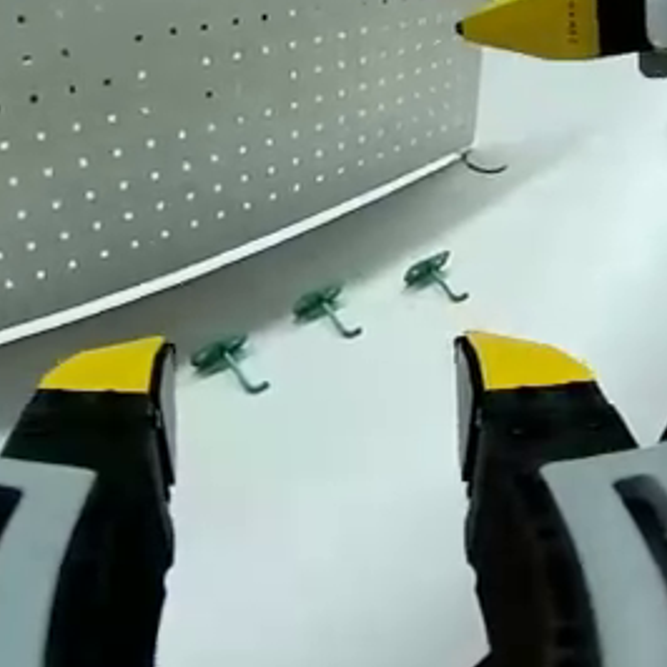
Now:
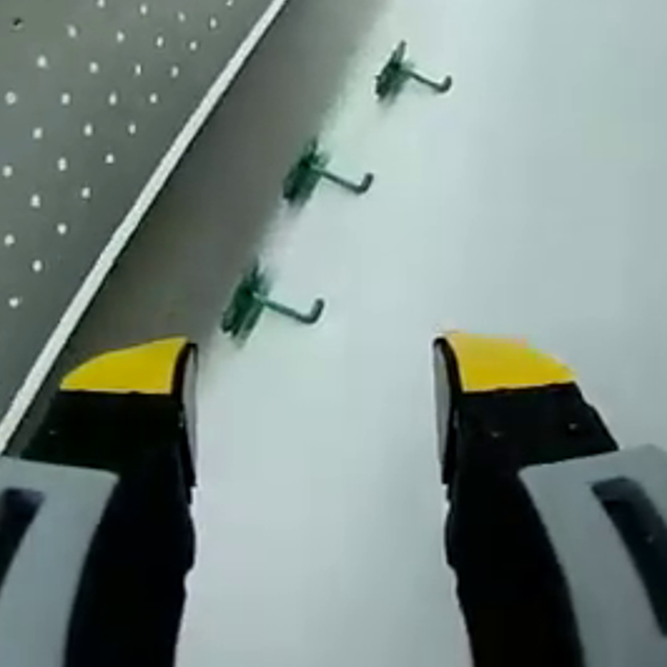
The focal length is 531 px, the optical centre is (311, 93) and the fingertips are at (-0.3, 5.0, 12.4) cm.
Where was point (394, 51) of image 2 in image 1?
[436, 255]
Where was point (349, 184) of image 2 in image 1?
[342, 328]
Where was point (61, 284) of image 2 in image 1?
[84, 287]
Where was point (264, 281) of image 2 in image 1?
[242, 352]
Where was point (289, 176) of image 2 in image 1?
[304, 299]
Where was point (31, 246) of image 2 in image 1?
[76, 250]
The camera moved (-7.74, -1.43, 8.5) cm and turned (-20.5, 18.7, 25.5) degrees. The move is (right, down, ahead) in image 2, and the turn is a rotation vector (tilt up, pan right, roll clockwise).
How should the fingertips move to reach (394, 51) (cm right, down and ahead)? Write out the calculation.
In image 1: (436, 255)
Lens distortion: too large to triangulate
Depth: about 35.0 cm
Right of the camera = (x - centre x) * depth / focal length = (394 - 311) * 35.0 / 531 = 5.5 cm
Down from the camera = (y - centre y) * depth / focal length = (51 - 93) * 35.0 / 531 = -2.8 cm
From the fingertips = (right, down, depth) - fingertips = (5.5, -2.8, 35.0) - (-0.3, 5.0, 12.4) = (5.8, -7.8, 22.6) cm
Is that point where the fingertips would close? no
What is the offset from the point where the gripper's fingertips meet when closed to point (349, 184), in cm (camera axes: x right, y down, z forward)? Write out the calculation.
In image 1: (342, 328)
Lens distortion: too large to triangulate
Depth: about 30.2 cm
Right of the camera = (x - centre x) * depth / focal length = (349 - 311) * 30.2 / 531 = 2.2 cm
Down from the camera = (y - centre y) * depth / focal length = (184 - 93) * 30.2 / 531 = 5.2 cm
From the fingertips = (right, down, depth) - fingertips = (2.2, 5.2, 30.2) - (-0.3, 5.0, 12.4) = (2.5, 0.2, 17.8) cm
Is that point where the fingertips would close? no
